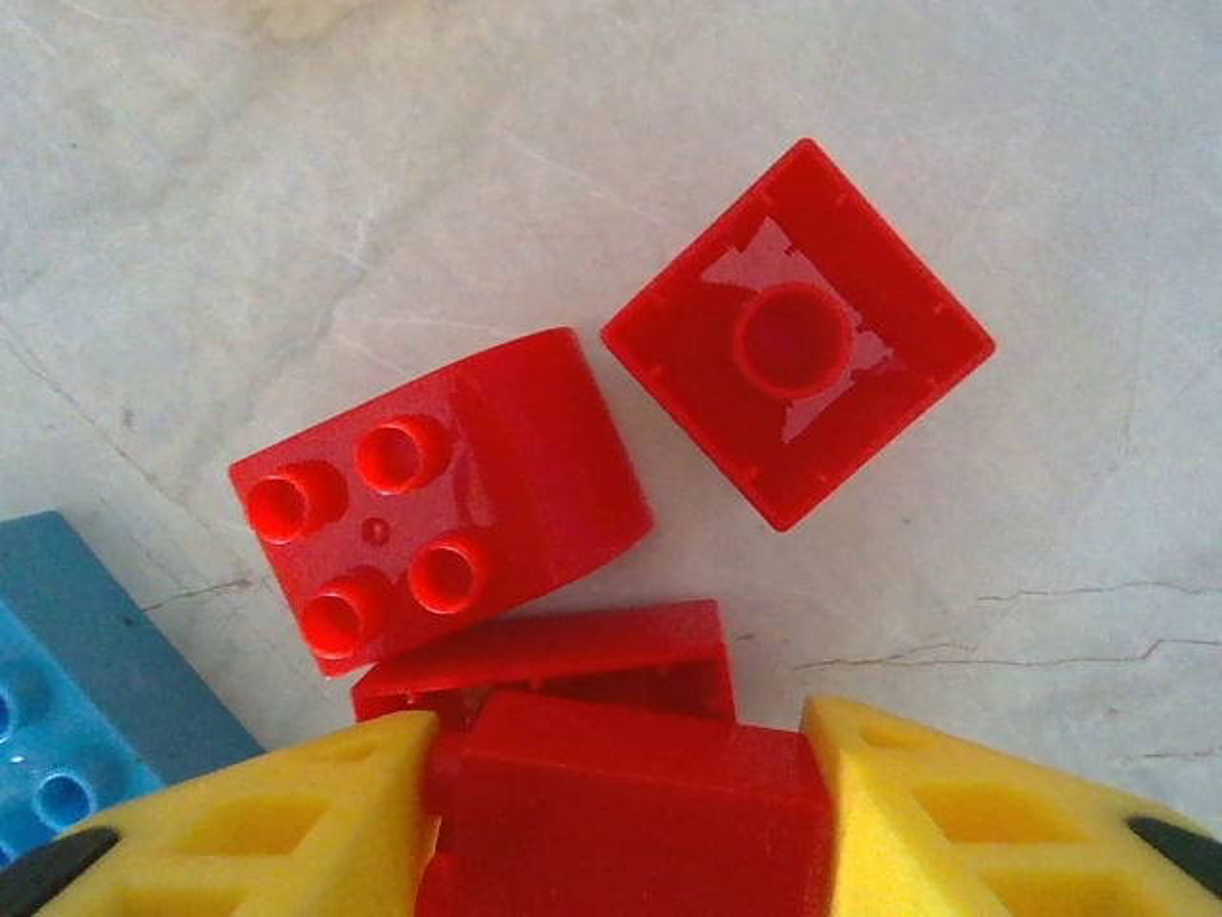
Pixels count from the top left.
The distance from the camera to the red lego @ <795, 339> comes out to 3.3 in.
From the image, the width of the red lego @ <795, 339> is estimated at 1.2 in.
